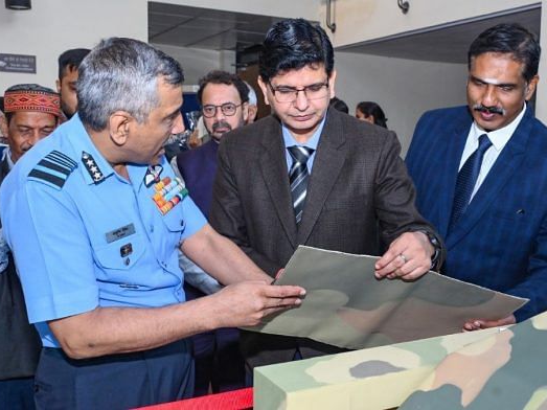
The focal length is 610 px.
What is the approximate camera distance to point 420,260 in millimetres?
1390

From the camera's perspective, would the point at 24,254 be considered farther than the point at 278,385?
Yes

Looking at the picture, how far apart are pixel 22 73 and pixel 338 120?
5.47 metres

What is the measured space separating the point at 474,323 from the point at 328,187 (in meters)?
0.50

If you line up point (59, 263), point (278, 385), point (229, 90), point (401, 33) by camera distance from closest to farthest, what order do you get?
point (278, 385)
point (59, 263)
point (229, 90)
point (401, 33)

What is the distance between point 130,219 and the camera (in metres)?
1.39

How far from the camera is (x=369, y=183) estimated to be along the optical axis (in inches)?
63.5

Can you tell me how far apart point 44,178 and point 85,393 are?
0.49m

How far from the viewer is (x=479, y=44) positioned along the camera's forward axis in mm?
1754

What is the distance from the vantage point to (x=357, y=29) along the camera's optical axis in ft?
24.2

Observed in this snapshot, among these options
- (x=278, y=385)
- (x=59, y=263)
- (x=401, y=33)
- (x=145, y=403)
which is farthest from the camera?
(x=401, y=33)

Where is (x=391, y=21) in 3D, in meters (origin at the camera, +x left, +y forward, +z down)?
(-1.32, 6.78, -2.05)

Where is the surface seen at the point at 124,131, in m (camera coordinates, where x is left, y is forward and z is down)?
(0.31, 1.32, -0.16)

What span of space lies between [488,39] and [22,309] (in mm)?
1622

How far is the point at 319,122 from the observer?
167cm

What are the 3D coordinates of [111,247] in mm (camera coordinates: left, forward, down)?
(344, 1329, 90)

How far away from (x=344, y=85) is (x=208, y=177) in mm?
5874

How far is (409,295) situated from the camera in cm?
143

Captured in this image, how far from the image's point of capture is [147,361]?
145cm

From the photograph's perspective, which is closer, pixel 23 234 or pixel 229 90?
pixel 23 234

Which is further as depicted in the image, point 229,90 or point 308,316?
point 229,90

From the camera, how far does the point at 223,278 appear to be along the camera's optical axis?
164 centimetres

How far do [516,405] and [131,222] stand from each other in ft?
2.98
